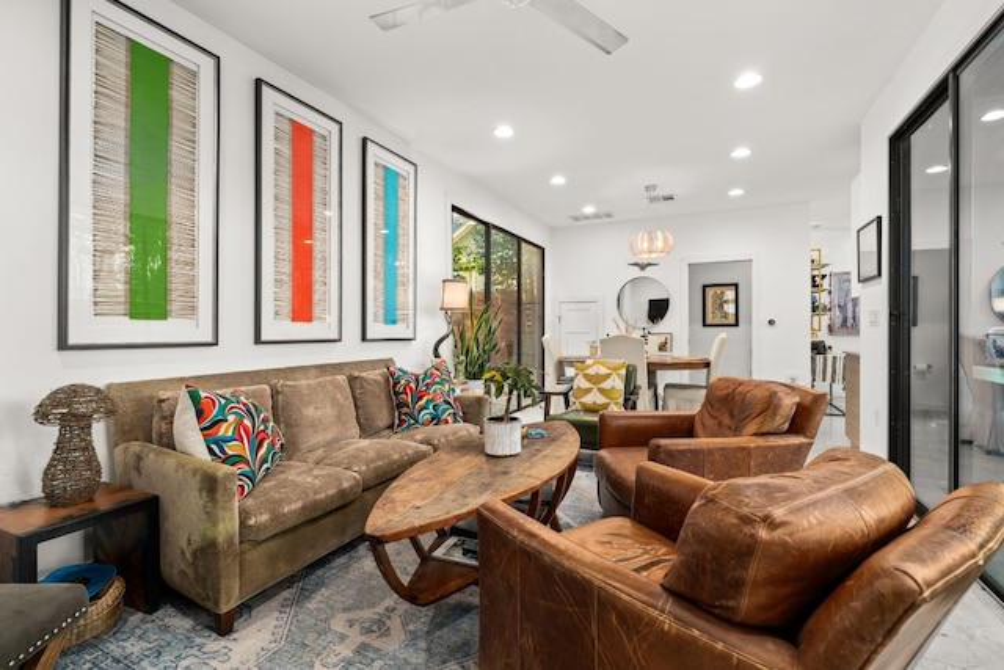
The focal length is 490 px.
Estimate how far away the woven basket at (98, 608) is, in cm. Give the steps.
Edge pixels: (120, 576), (64, 648)
Actual size ≈ 33.1 cm
Size in the image = √((120 − 64)² + (648 − 576)²) = 91 px
Distance from the camera = focal length × actual size ÷ size in the image = 490 × 33.1 ÷ 91 = 178.2 cm
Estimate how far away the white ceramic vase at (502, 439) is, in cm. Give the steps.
Edge pixels: (502, 416), (502, 457)
Actual size ≈ 19.5 cm
Size in the image = 457 − 416 = 41 px
Distance from the camera = focal length × actual size ÷ size in the image = 490 × 19.5 ÷ 41 = 233.0 cm
